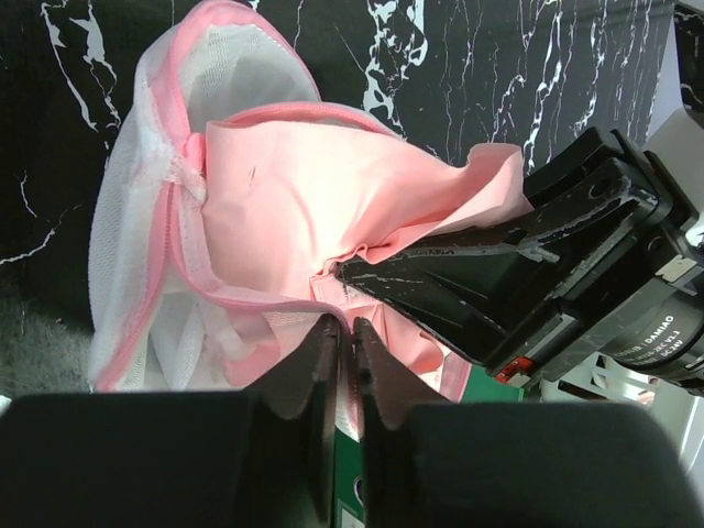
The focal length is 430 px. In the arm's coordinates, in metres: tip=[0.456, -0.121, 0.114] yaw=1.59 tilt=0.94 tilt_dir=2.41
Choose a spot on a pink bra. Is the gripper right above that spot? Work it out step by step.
Pink bra: at (245, 184)
Going straight down, the gripper lands at: (215, 270)
Error right in the image ≈ -0.024 m (measured parallel to the ground, though from here the point appears right of the landing spot)
Error up in the image ≈ 0.047 m
Image right, in the arm's axes = (cos(yaw), sin(yaw)) = (cos(1.59), sin(1.59)) = (-0.019, 1.000)
Image up, in the arm's axes = (-sin(yaw), cos(yaw)) = (-1.000, -0.019)
Move = error right * image right + error up * image up = -0.024 * (-0.019, 1.000) + 0.047 * (-1.000, -0.019) = (-0.047, -0.025) m
Target = tip + move = (0.456, -0.121) + (-0.047, -0.025) = (0.409, -0.146) m
Length of the move = sqrt((-0.047)^2 + (-0.025)^2) = 0.053 m
Lined up (within 0.02 m)? 0.053 >= 0.02, so no
